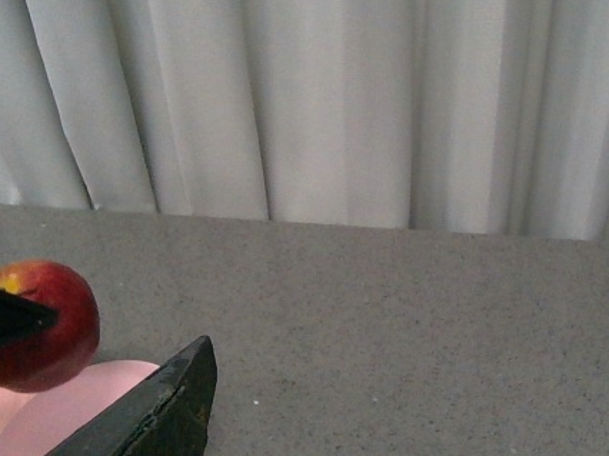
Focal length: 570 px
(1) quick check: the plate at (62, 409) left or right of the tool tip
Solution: Easy: left.
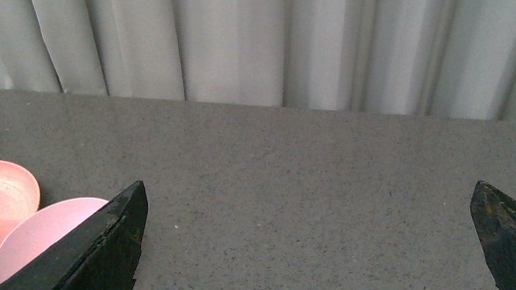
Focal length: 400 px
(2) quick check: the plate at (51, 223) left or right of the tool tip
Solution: Easy: left.
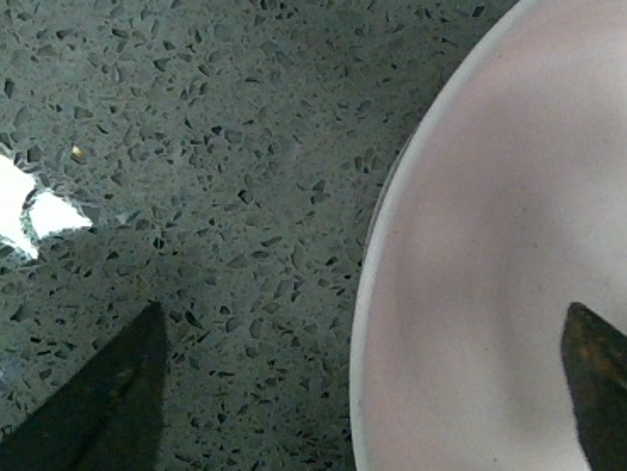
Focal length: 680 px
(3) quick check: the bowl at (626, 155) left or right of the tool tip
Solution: Easy: right.
